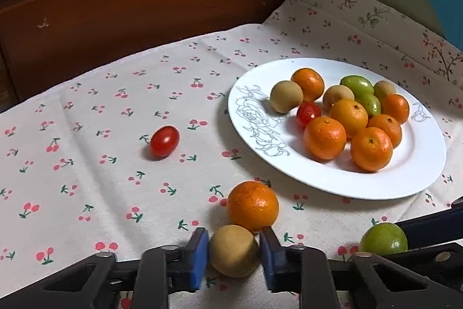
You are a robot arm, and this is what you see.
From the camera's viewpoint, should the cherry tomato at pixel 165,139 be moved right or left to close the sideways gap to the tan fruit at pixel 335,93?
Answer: Right
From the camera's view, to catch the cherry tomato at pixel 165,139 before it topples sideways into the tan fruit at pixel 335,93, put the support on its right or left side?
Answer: Right
